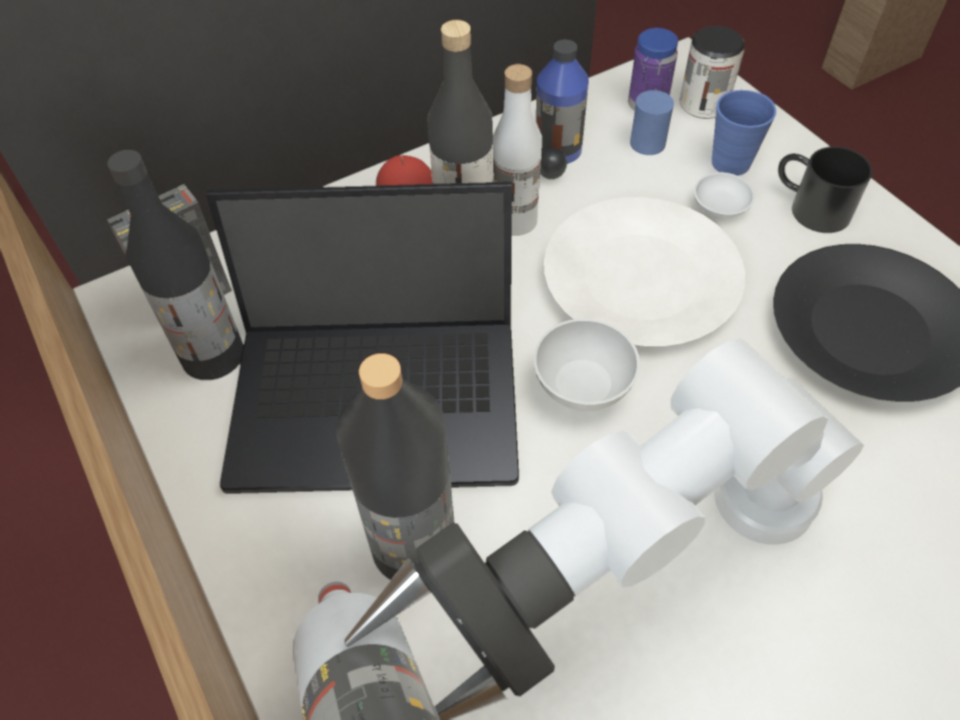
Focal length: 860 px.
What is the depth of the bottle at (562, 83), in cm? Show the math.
Real span ~ 14.5 cm
Endpoints: (558, 148), (565, 40)
Apparent span = sqrt((565 - 558)**2 + (148 - 40)**2) = 108 px
Depth = focal length * real span / apparent span = 860 * 14.5 / 108 = 115.5 cm
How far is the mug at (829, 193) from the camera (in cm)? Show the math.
Real span ~ 11.1 cm
Endpoints: (821, 148), (836, 232)
Apparent span = sqrt((836 - 821)**2 + (232 - 148)**2) = 85 px
Depth = focal length * real span / apparent span = 860 * 11.1 / 85 = 112.3 cm
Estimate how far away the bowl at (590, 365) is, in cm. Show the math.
Real span ~ 11.8 cm
Endpoints: (534, 365), (639, 365)
Apparent span = 639 - 534 = 105 px
Depth = focal length * real span / apparent span = 860 * 11.8 / 105 = 96.6 cm
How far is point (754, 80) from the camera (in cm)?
258.4
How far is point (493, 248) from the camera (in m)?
0.957
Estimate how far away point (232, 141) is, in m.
1.380
